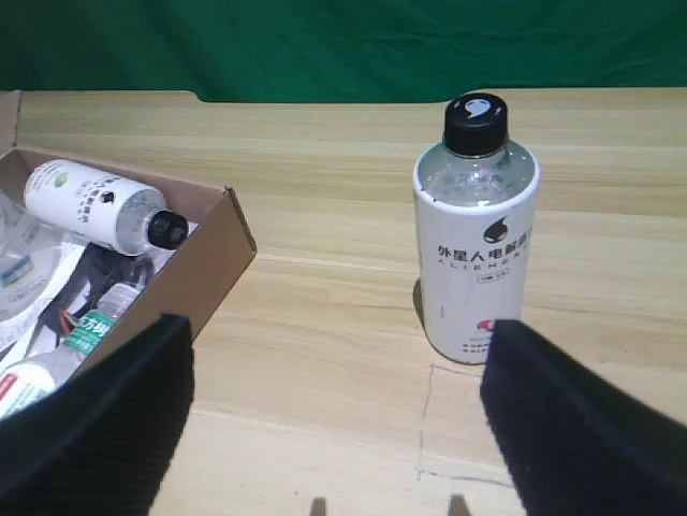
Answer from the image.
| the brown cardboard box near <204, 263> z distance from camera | 410 mm |
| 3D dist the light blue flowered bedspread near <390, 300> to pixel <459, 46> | light blue flowered bedspread not visible |
